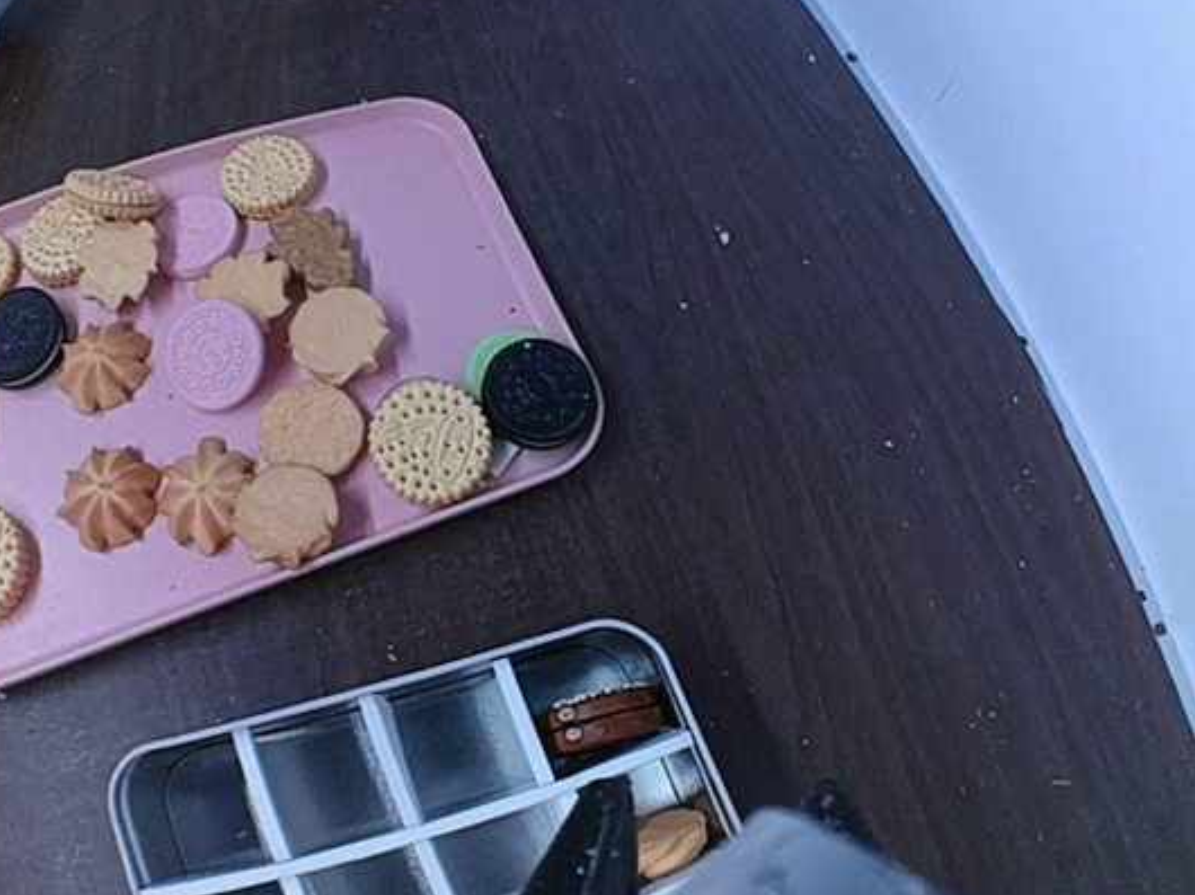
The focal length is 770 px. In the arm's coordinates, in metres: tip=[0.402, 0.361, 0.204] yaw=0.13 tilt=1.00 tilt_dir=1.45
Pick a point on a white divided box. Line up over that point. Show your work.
White divided box: at (418, 864)
Going straight down, the gripper lands at: (528, 812)
Offset right in the picture ~ -0.039 m
Offset up in the picture ~ -0.020 m
Picture right, in the arm's axes = (cos(yaw), sin(yaw)) = (cos(0.13), sin(0.13)) = (0.992, 0.130)
Picture up, in the arm's axes = (-sin(yaw), cos(yaw)) = (-0.130, 0.992)
Move = offset right * picture right + offset up * picture up = -0.039 * (0.992, 0.130) + (-0.020) * (-0.130, 0.992) = (-0.036, -0.025) m
Goal = tip + move = (0.402, 0.361) + (-0.036, -0.025) = (0.366, 0.336) m
Length of the move = sqrt((-0.036)**2 + (-0.025)**2) = 0.044 m
Lined up to begin with (within 0.02 m)? 0.044 >= 0.02, so no
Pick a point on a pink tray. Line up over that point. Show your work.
Pink tray: at (449, 267)
Going straight down, the gripper lands at: (528, 812)
Offset right in the picture ~ -0.058 m
Offset up in the picture ~ 0.225 m
Picture right, in the arm's axes = (cos(yaw), sin(yaw)) = (cos(0.13), sin(0.13)) = (0.992, 0.130)
Picture up, in the arm's axes = (-sin(yaw), cos(yaw)) = (-0.130, 0.992)
Move = offset right * picture right + offset up * picture up = -0.058 * (0.992, 0.130) + 0.225 * (-0.130, 0.992) = (-0.087, 0.216) m
Goal = tip + move = (0.402, 0.361) + (-0.087, 0.216) = (0.315, 0.577) m
Length of the move = sqrt((-0.087)**2 + 0.216**2) = 0.233 m
Lined up to begin with (within 0.02 m)? 0.233 >= 0.02, so no
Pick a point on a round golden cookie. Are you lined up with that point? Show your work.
Round golden cookie: at (429, 436)
Going straight down, the gripper lands at: (528, 812)
Offset right in the picture ~ -0.051 m
Offset up in the picture ~ 0.132 m
Picture right, in the arm's axes = (cos(yaw), sin(yaw)) = (cos(0.13), sin(0.13)) = (0.992, 0.130)
Picture up, in the arm's axes = (-sin(yaw), cos(yaw)) = (-0.130, 0.992)
Move = offset right * picture right + offset up * picture up = -0.051 * (0.992, 0.130) + 0.132 * (-0.130, 0.992) = (-0.068, 0.124) m
Goal = tip + move = (0.402, 0.361) + (-0.068, 0.124) = (0.334, 0.485) m
Length of the move = sqrt((-0.068)**2 + 0.124**2) = 0.141 m
Lined up (within 0.02 m)? 0.141 >= 0.02, so no
